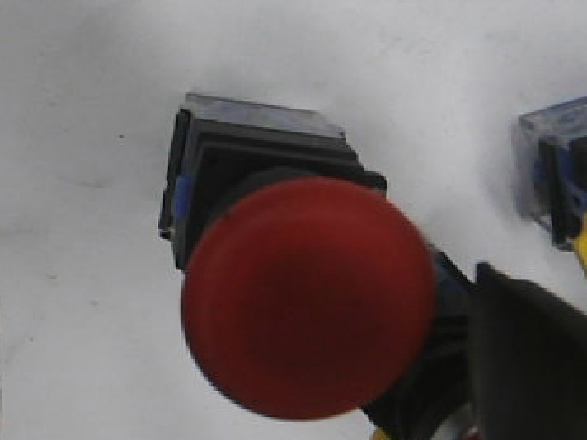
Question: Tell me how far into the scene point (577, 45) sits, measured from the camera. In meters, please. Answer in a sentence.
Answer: Along the camera's viewing axis, point (577, 45) is 0.20 meters out.

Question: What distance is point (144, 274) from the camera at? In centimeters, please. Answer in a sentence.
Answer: Point (144, 274) sits 20 centimeters from the camera.

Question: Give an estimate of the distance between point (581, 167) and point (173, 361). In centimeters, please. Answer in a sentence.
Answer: The Euclidean distance from point (581, 167) to point (173, 361) measures 11 centimeters.

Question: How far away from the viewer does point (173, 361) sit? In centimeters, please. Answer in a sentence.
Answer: From the lens, point (173, 361) is about 21 centimeters away.

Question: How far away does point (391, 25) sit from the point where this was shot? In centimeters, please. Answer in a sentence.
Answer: Point (391, 25) sits 19 centimeters from the camera.

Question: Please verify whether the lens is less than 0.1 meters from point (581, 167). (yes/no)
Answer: no

